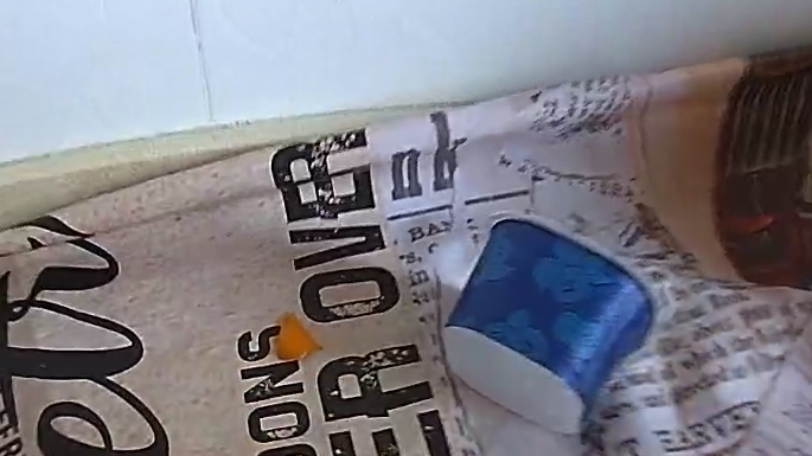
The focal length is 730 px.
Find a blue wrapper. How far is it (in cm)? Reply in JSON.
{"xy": [548, 309], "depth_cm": 21.1}
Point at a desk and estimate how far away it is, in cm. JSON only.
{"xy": [174, 331], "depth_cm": 25.2}
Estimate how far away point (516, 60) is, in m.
0.272
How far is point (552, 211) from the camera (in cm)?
30.7
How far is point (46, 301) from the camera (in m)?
0.251
